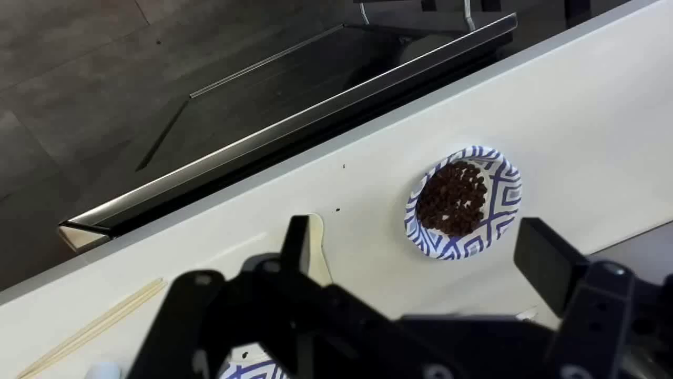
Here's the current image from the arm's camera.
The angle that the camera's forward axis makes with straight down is 28 degrees.
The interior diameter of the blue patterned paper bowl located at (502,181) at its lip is 13 cm.
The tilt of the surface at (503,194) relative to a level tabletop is 63 degrees.
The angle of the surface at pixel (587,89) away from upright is 90 degrees.
